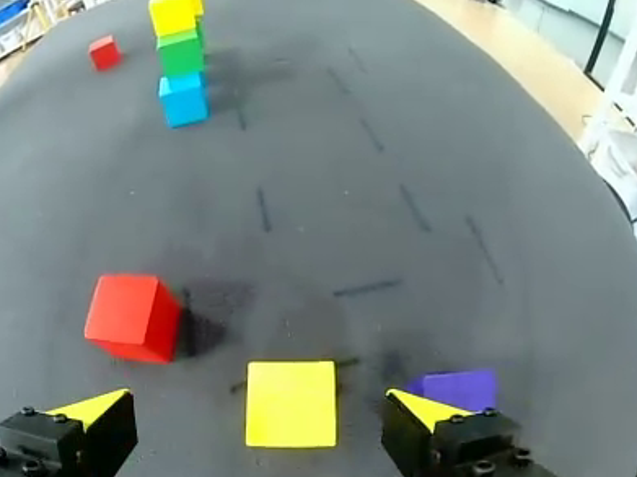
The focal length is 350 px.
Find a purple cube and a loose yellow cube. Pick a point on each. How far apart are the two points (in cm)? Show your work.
Purple cube: pixel (456, 386), depth ~ 10.6 cm
Loose yellow cube: pixel (290, 402), depth ~ 11.0 cm
Offset across the image ~ 6.0 cm
Depth offset = 11.0 - 10.6 = 0.4 cm
Distance = sqrt(offset across the image**2 + depth offset**2) = sqrt(6.0**2 + 0.4**2) = 6.0 cm
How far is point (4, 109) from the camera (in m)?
0.315
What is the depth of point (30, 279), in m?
0.181
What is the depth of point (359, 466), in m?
0.123
